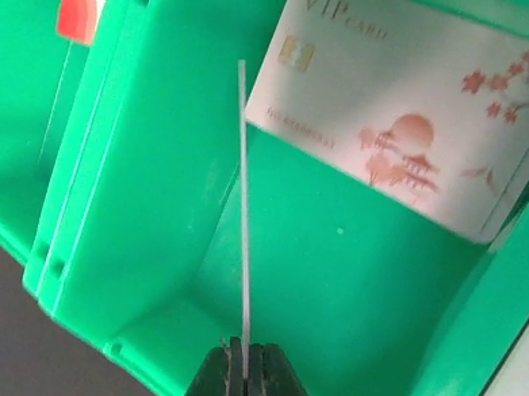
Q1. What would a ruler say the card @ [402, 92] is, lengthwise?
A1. Roughly 8.1 cm at its longest.

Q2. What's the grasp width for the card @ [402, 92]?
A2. I'd estimate 5.2 cm.

